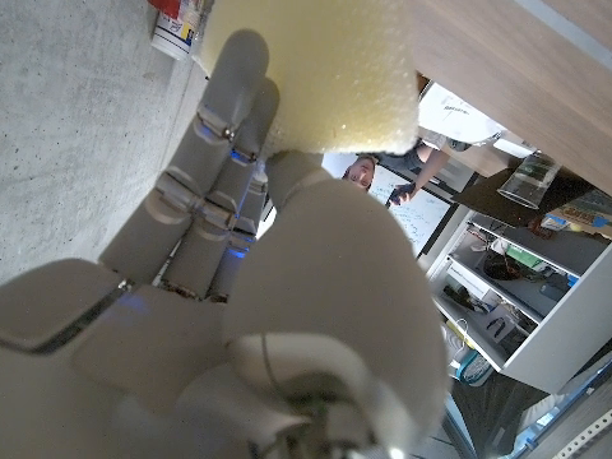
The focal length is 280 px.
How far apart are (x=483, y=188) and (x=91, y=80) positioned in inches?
47.79

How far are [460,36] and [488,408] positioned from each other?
2499 mm

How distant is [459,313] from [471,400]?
1.991 ft

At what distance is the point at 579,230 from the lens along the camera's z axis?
74.03 inches

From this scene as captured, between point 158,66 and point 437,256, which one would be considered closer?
point 158,66

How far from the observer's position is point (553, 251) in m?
1.925

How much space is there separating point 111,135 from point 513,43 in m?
0.960

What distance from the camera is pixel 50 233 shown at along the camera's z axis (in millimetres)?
687

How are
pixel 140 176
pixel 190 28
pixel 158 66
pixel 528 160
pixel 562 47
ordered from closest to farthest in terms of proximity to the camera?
1. pixel 562 47
2. pixel 528 160
3. pixel 190 28
4. pixel 158 66
5. pixel 140 176

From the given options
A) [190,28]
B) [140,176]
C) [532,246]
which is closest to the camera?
[190,28]

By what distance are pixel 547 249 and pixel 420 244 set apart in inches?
29.66

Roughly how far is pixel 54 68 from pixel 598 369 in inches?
106.39

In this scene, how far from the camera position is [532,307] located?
2003 mm

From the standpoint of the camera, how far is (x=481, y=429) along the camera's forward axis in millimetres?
2135

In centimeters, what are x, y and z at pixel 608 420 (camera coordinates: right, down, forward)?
(154.6, 91.3, 162.7)

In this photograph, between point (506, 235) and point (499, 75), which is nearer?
point (499, 75)

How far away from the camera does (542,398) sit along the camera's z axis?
1.956 meters

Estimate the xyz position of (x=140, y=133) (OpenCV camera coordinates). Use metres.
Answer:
(-0.637, -0.341, 1.028)

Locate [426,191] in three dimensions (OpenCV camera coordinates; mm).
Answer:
(917, -266, 2320)

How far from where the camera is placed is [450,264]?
8.494 feet

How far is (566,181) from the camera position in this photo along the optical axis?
79.8cm

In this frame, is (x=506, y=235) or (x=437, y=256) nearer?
(x=506, y=235)

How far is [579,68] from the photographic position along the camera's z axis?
1.102 ft
